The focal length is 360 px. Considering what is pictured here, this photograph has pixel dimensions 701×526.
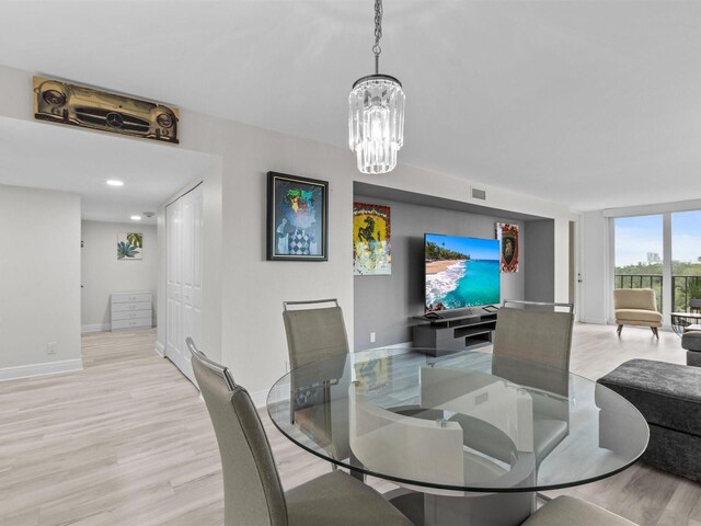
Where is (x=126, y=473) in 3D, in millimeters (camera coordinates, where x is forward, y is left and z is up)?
(2055, 1292, -1216)

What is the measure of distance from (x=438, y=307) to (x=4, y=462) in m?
4.37

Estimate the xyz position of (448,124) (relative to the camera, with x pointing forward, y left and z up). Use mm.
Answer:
(3021, -831, 1175)

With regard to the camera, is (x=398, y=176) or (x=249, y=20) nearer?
(x=249, y=20)

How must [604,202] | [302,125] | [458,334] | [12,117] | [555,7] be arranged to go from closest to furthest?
[555,7] < [12,117] < [302,125] < [458,334] < [604,202]

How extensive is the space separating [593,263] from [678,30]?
6769 millimetres

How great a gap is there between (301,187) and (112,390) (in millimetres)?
2661

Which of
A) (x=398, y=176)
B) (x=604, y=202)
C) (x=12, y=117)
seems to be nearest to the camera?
(x=12, y=117)

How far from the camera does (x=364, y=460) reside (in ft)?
3.67

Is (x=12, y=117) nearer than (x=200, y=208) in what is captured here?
Yes

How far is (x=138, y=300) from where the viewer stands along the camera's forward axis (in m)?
6.92

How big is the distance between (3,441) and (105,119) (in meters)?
2.30

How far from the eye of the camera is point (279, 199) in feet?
10.2

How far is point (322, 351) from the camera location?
7.55 ft

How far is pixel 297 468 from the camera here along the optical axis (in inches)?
83.2

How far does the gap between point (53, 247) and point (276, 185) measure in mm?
2993

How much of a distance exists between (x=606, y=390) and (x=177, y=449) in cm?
249

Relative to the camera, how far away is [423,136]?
329 centimetres

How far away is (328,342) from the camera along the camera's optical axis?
2330mm

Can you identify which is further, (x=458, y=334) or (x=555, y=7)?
(x=458, y=334)

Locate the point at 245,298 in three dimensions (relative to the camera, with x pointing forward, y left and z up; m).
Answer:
(2.99, 0.88, -0.30)

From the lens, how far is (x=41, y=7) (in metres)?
1.64

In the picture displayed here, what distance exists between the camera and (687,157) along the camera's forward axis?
3.88m
